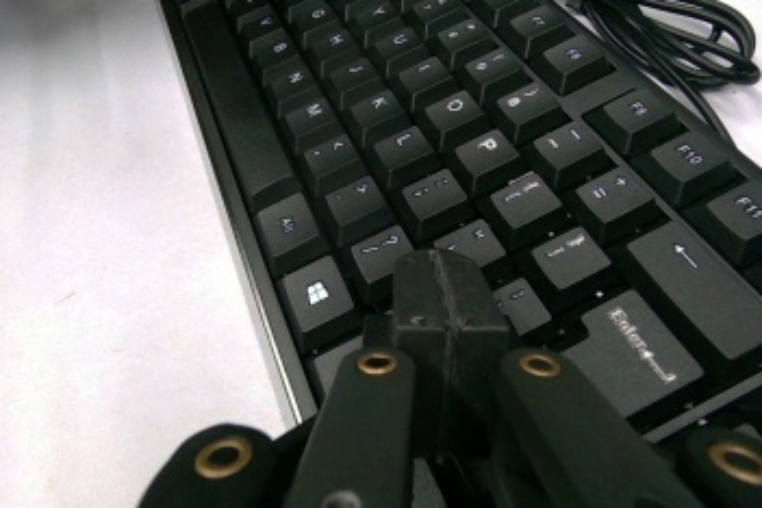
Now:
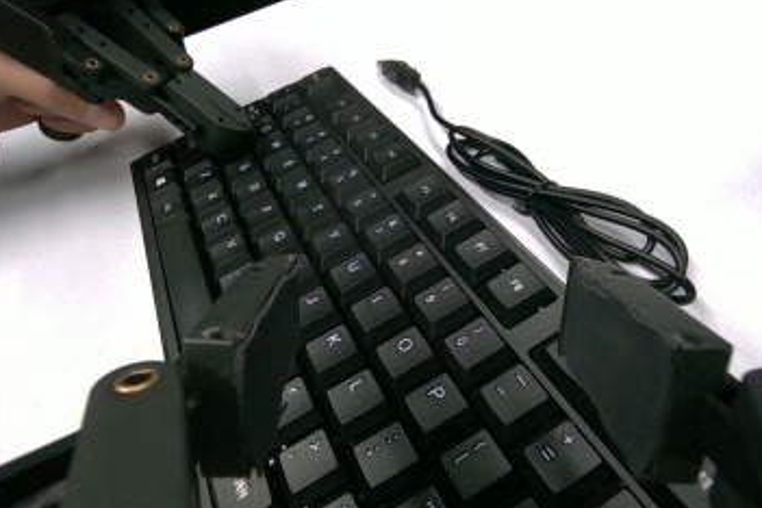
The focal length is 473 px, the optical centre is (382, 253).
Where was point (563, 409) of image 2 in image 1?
[612, 159]
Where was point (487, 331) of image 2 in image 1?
[540, 94]
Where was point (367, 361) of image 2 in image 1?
[414, 125]
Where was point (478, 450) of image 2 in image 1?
[529, 190]
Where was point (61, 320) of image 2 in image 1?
[86, 106]
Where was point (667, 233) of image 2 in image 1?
[733, 17]
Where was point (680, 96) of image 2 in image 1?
out of view
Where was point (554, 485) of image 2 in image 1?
[604, 215]
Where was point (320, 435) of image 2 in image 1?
[368, 181]
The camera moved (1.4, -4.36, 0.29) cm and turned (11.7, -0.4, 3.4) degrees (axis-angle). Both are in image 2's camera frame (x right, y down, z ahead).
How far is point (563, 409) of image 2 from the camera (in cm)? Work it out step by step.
Match in image 1: (612, 159)
Lens distortion: small
With the camera's turn undone = (612, 159) rotated by (-11.7, 0.4, -3.4) degrees = (608, 243)
Disparity in y = 243 − 409 = -166 px
Pixels from centre = 243 − 253 = -10 px
Depth = (focal length × move down − pixels from centre × move ahead) ÷ disparity = (473 × (-4.36) − (-10) × 0.29) ÷ (-166) = (-2062.28 − (-2.9)) ÷ (-166) = -2059.38 ÷ (-166) = 12.4 cm
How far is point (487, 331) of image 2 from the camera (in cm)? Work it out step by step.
Match in image 1: (540, 94)
Lens distortion: small
With the camera's turn undone = (540, 94) rotated by (-11.7, 0.4, -3.4) degrees = (530, 187)
Disparity in y = 187 − 331 = -144 px
Pixels from centre = 187 − 253 = -66 px
Depth = (focal length × move down − pixels from centre × move ahead) ÷ disparity = (473 × (-4.36) − (-66) × 0.29) ÷ (-144) = (-2062.28 − (-19.14)) ÷ (-144) = -2043.14 ÷ (-144) = 14.2 cm
